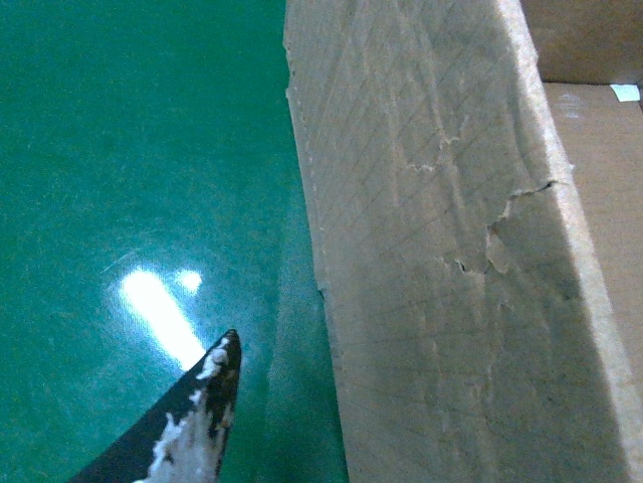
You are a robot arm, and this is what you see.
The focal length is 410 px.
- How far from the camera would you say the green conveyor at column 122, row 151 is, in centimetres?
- About 25.4 centimetres.
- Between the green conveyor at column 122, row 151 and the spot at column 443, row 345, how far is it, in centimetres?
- About 23.7 centimetres.
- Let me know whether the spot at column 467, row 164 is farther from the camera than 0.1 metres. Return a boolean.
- False
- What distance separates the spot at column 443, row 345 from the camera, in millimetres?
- About 102 millimetres.
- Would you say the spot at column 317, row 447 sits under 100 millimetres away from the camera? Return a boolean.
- False
